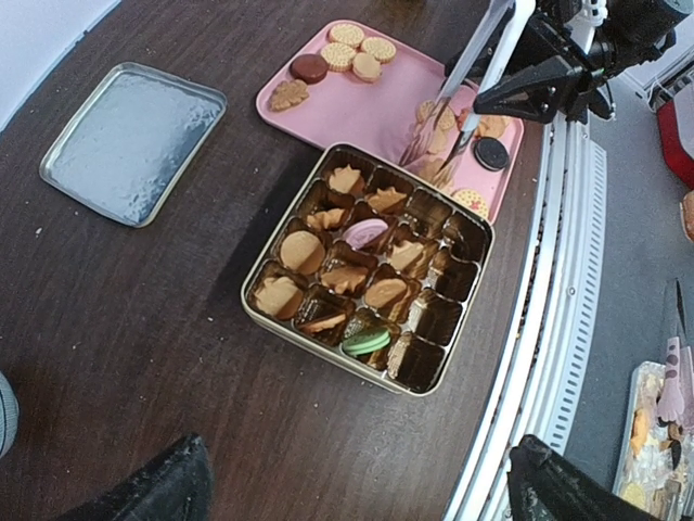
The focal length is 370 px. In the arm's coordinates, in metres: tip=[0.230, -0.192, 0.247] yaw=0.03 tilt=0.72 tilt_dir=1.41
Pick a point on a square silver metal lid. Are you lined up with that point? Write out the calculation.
Square silver metal lid: pixel (121, 154)
Going straight down, the gripper lands at: (316, 399)
Offset right in the picture: about -0.235 m
Offset up in the picture: about 0.243 m
Picture right, in the arm's axes = (cos(yaw), sin(yaw)) = (cos(0.03), sin(0.03)) = (1.000, 0.030)
Picture up, in the arm's axes = (-sin(yaw), cos(yaw)) = (-0.030, 1.000)
Move = offset right * picture right + offset up * picture up = -0.235 * (1.000, 0.030) + 0.243 * (-0.030, 1.000) = (-0.242, 0.236) m
New position = tip + move = (0.230, -0.192) + (-0.242, 0.236) = (-0.012, 0.044) m
Distance to move = sqrt((-0.242)^2 + 0.236^2) = 0.338 m
Lined up (within 0.02 m)? 0.338 >= 0.02, so no
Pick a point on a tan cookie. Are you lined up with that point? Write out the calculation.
Tan cookie: pixel (290, 94)
Going straight down, the gripper lands at: (316, 399)
Offset right in the picture: about -0.047 m
Offset up in the picture: about 0.326 m
Picture right, in the arm's axes = (cos(yaw), sin(yaw)) = (cos(0.03), sin(0.03)) = (1.000, 0.030)
Picture up, in the arm's axes = (-sin(yaw), cos(yaw)) = (-0.030, 1.000)
Move = offset right * picture right + offset up * picture up = -0.047 * (1.000, 0.030) + 0.326 * (-0.030, 1.000) = (-0.057, 0.325) m
New position = tip + move = (0.230, -0.192) + (-0.057, 0.325) = (0.173, 0.133) m
Distance to move = sqrt((-0.057)^2 + 0.325^2) = 0.330 m
Lined up (within 0.02 m)? 0.330 >= 0.02, so no
